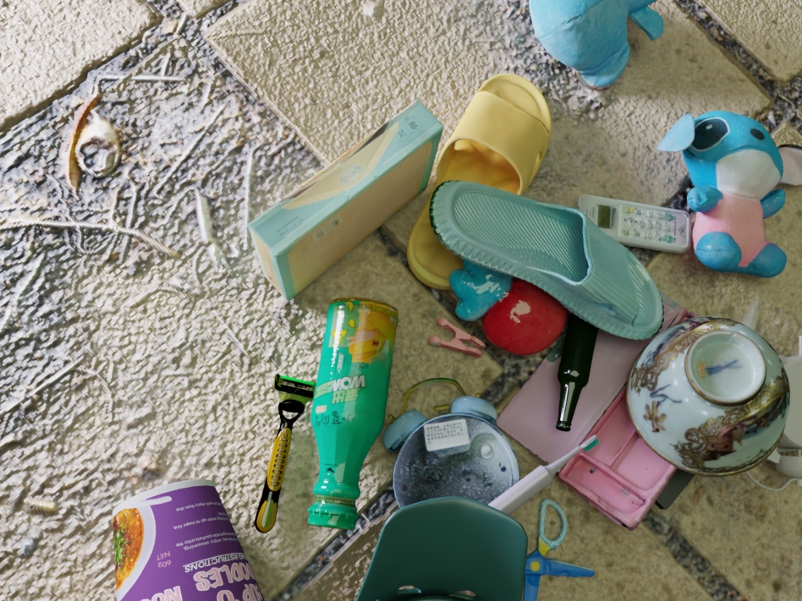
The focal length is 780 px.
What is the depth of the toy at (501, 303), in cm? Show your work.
Edge pixels: (449, 275), (562, 332)
True size ≈ 12.8 cm
Size in pixels = sqrt((562 - 449)^2 + (332 - 275)^2) = 127 px
Depth = focal length * true size / size in pixels = 780 * 12.8 / 127 = 78.6 cm
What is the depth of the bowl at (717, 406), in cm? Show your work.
Edge pixels: (626, 396), (789, 396)
True size ≈ 15.5 cm
Size in pixels = 789 - 626 = 163 px
Depth = focal length * true size / size in pixels = 780 * 15.5 / 163 = 74.2 cm
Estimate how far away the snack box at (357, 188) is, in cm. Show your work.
Edge pixels: (261, 266), (442, 131)
True size ≈ 21.4 cm
Size in pixels = sqrt((442 - 261)^2 + (266 - 131)^2) = 226 px
Depth = focal length * true size / size in pixels = 780 * 21.4 / 226 = 73.9 cm
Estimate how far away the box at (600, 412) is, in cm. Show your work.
Edge pixels: (542, 360), (676, 471)
True size ≈ 18.1 cm
Size in pixels = sqrt((676 - 542)^2 + (471 - 360)^2) = 174 px
Depth = focal length * true size / size in pixels = 780 * 18.1 / 174 = 81.1 cm
